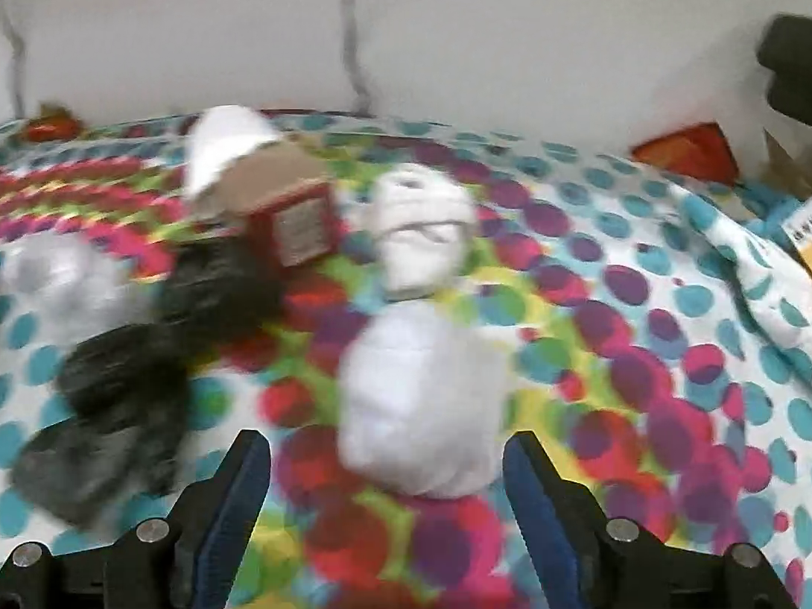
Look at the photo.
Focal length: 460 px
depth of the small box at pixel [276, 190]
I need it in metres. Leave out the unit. 0.182
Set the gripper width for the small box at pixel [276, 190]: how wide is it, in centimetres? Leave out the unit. 4.0
